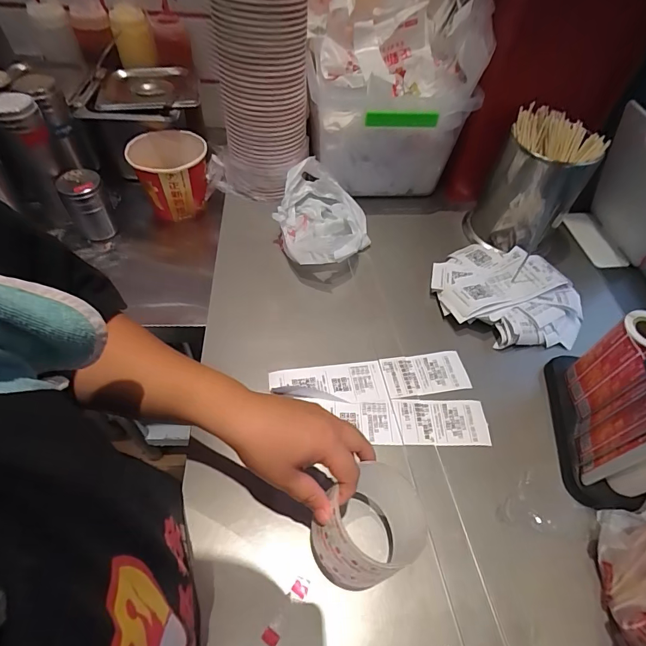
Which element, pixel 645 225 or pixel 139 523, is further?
pixel 645 225

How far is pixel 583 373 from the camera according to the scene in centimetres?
45.8

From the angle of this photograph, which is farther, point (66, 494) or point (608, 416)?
point (608, 416)

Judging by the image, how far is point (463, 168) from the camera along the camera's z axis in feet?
2.279

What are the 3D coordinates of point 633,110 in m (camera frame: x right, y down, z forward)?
(0.435, -0.298, 0.554)

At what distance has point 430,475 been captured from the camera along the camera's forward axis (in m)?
0.424

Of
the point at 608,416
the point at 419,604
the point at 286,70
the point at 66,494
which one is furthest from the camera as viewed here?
the point at 286,70

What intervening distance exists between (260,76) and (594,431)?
748mm

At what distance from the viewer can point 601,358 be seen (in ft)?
1.410

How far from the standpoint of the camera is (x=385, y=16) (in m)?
0.629

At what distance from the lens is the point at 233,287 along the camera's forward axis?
23.36 inches

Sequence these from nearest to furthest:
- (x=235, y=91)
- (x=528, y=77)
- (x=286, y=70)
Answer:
(x=528, y=77)
(x=286, y=70)
(x=235, y=91)

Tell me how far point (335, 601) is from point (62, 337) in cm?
32.0

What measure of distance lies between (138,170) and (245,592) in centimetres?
61.6

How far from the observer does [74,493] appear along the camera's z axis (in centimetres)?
19.0

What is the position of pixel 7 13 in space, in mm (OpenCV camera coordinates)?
(-581, -571, 730)

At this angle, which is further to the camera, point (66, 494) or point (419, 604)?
point (419, 604)

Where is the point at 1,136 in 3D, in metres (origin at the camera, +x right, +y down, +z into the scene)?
(-0.461, -0.267, 0.568)

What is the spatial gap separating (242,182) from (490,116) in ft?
1.346

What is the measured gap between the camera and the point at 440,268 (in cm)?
59.6

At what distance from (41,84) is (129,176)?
0.672 ft

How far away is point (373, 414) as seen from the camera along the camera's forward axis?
46.5 cm

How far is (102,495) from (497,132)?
70.9cm
